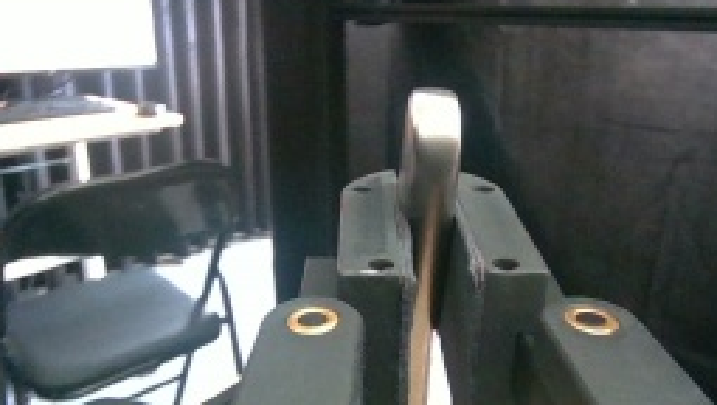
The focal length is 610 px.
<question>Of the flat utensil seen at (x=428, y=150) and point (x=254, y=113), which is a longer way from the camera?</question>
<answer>point (x=254, y=113)</answer>
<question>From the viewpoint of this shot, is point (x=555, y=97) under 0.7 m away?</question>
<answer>no</answer>
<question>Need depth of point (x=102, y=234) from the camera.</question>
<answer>1.00 m</answer>
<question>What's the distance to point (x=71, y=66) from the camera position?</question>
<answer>1.78 m</answer>
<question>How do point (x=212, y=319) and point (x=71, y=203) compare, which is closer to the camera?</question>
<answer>point (x=71, y=203)</answer>
